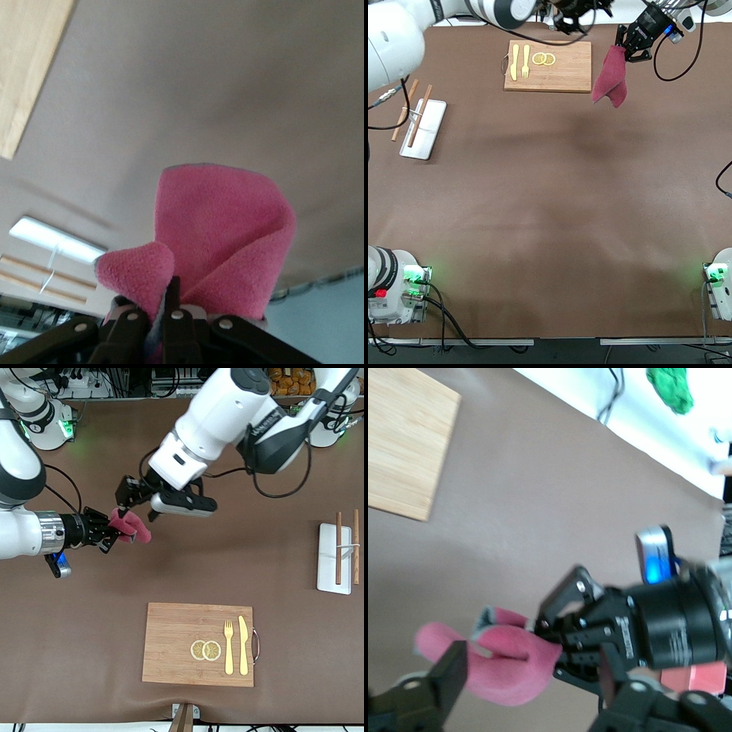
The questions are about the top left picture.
1. Measure the surface at <74, 345> to the cloth at <226, 235>, straight line. Report lengths in centimetres.
Approx. 10.9 cm.
2. Measure the surface at <289, 352> to the surface at <149, 211>, straight line. Report lengths in centimetres.
Approx. 55.7 cm.
3. Measure the surface at <139, 273> to the surface at <95, 234>, straight line. Report lengths in centimetres.
Approx. 65.6 cm.
4. Measure the surface at <202, 221> to the surface at <339, 265>, straight line. Report lengths in centimetres.
Approx. 74.7 cm.
5. Camera-to-surface at <202, 221> range, in centimetres?
Approx. 19.3 cm.
